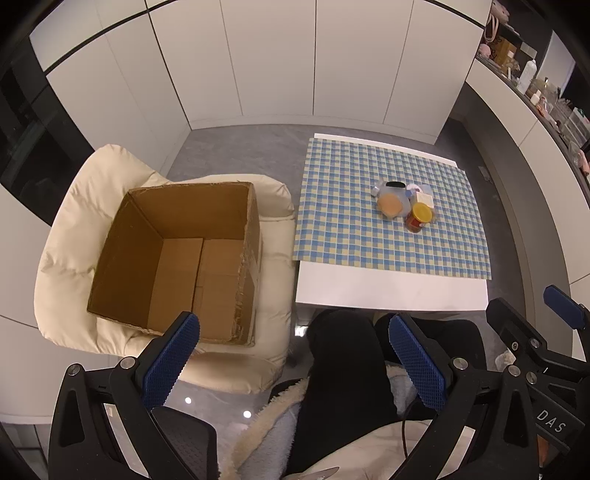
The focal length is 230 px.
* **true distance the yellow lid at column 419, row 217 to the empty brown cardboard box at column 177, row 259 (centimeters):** 62.4
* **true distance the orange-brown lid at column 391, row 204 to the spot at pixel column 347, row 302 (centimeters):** 26.0
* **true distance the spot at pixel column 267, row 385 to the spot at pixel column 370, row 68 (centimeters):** 143.3
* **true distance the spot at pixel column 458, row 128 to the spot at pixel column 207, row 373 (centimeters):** 239.2
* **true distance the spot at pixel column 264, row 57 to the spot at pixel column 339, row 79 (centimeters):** 43.3
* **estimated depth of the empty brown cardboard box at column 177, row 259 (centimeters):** 54.8
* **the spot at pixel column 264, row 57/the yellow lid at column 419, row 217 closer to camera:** yellow lid at column 419, row 217
